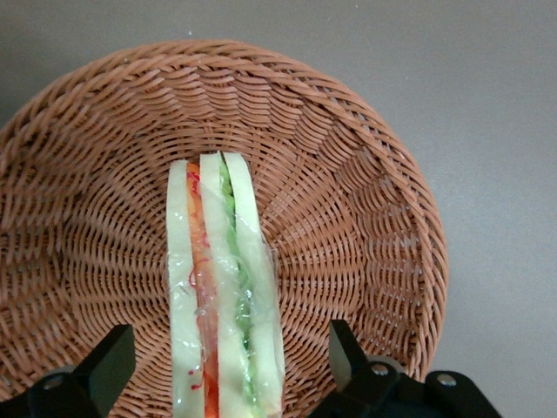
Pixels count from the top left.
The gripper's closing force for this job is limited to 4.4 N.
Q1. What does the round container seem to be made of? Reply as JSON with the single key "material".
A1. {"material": "wicker"}

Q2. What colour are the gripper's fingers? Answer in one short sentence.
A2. The gripper's fingers are black.

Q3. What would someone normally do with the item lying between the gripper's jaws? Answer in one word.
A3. Eat

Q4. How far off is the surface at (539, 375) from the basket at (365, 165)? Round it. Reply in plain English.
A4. The straight-line distance between the basket at (365, 165) and the surface at (539, 375) is 24 cm.

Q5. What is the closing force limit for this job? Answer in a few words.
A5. 4.4 N

